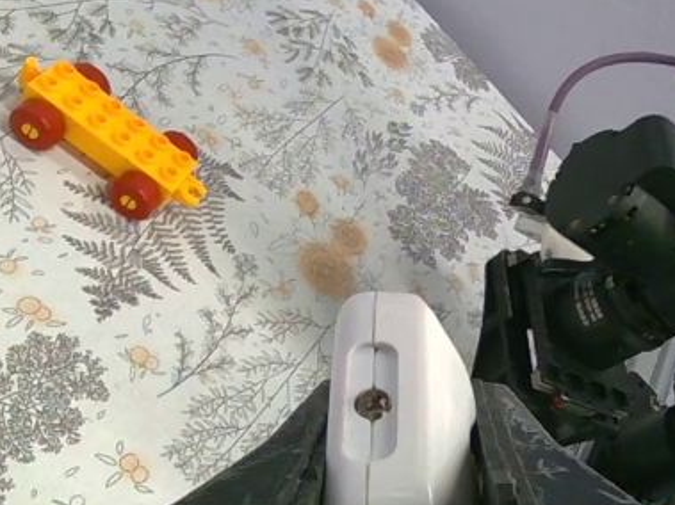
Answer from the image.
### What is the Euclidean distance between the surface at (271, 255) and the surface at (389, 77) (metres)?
0.264

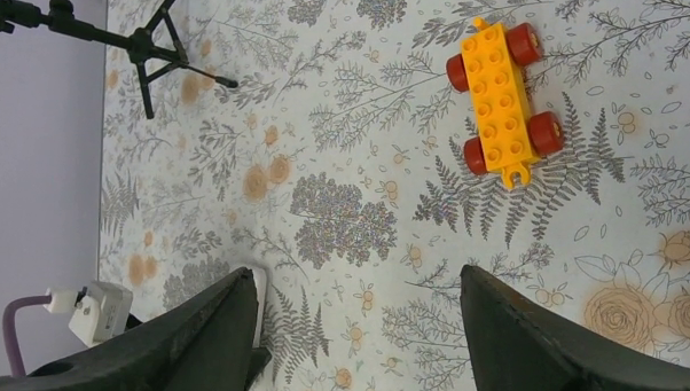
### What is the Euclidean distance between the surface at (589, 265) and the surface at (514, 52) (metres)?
0.148

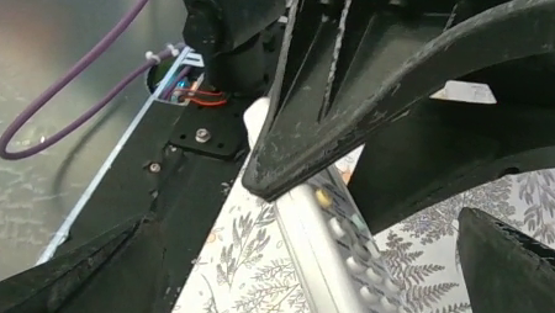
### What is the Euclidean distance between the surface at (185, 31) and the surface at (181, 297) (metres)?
0.238

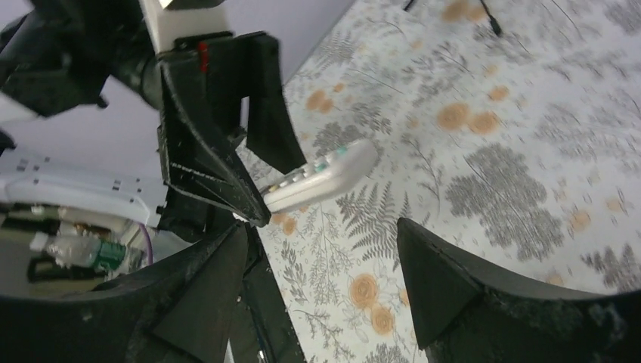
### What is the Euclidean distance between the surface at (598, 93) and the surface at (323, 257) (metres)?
0.351

